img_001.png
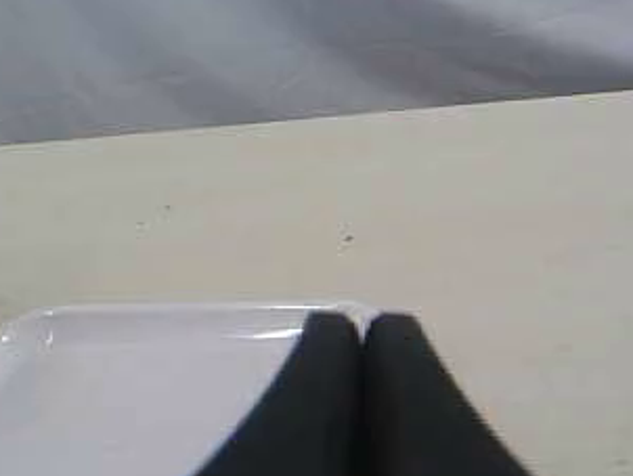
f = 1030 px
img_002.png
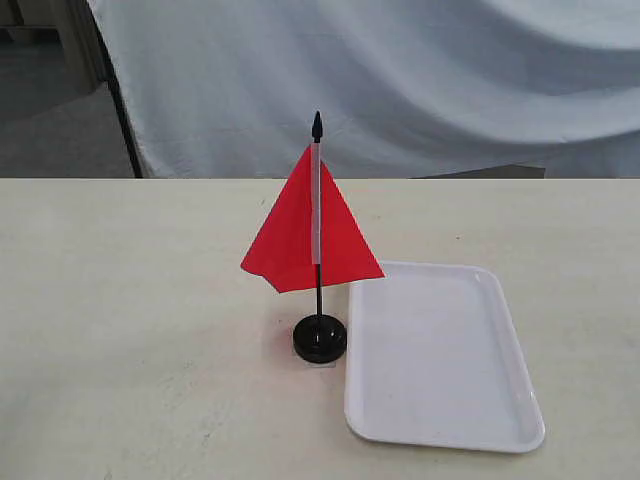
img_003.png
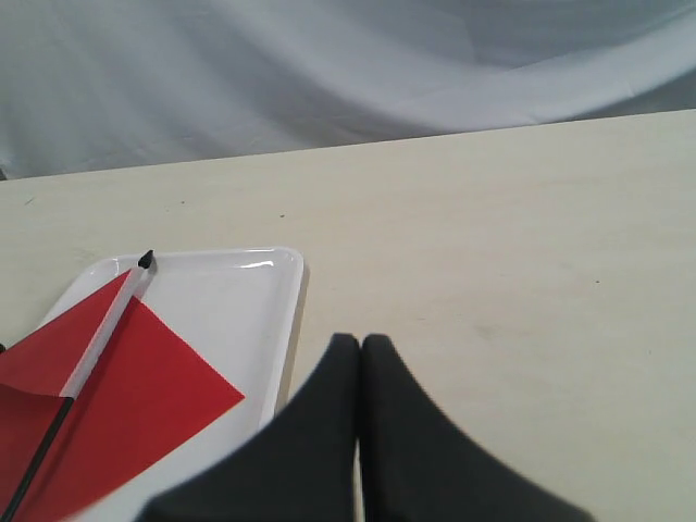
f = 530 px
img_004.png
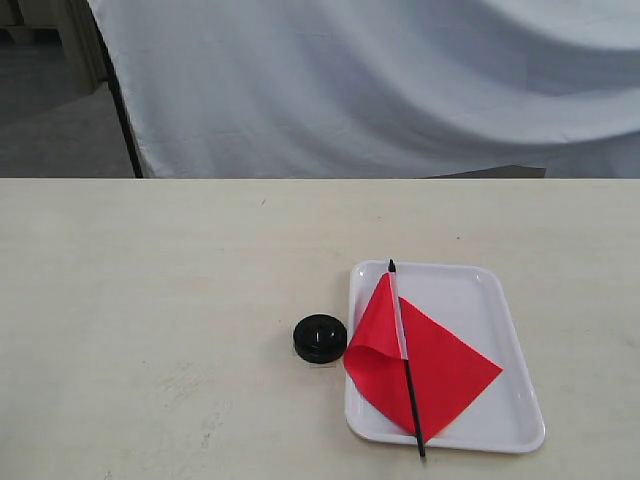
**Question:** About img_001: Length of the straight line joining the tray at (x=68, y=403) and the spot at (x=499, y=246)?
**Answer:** Best guess: 22.9 cm.

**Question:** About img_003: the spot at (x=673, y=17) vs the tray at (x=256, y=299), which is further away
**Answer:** The spot at (x=673, y=17) is more distant.

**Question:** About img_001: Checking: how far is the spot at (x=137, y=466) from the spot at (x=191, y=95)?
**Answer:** Straight line: 93.0 cm.

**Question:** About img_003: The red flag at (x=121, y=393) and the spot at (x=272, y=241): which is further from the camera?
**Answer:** The spot at (x=272, y=241) is farther.

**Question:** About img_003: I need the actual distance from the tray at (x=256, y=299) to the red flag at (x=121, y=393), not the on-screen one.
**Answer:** I get 11.9 cm.

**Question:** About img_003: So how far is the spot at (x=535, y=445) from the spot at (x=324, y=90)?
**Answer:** Estimated: 101.7 cm.

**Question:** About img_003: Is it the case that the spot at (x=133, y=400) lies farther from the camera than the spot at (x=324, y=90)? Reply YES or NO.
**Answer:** NO

